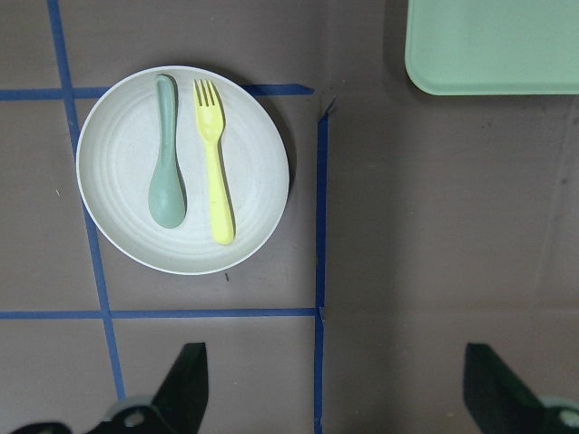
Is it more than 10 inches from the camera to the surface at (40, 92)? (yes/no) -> Yes
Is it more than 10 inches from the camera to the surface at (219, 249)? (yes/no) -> Yes
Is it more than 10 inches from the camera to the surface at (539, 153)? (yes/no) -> Yes
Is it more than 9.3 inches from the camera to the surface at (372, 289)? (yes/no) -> Yes
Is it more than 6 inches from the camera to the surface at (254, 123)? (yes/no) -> Yes
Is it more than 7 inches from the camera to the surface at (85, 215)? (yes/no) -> Yes
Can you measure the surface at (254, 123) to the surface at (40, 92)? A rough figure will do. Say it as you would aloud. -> Eight inches
